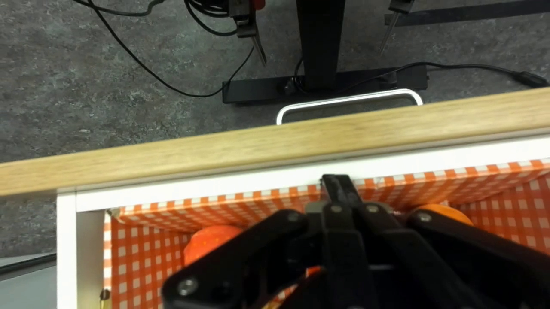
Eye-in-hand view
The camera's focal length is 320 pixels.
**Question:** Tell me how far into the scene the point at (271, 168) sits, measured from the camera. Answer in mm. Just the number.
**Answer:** 179

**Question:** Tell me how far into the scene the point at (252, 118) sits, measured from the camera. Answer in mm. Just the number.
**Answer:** 1040

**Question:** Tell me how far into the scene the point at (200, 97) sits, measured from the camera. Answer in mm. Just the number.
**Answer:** 1082

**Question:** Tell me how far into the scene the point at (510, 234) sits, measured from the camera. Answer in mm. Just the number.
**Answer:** 203

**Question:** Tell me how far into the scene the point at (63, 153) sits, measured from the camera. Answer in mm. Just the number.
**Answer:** 1141

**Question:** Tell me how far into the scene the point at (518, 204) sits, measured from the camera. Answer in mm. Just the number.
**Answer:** 195

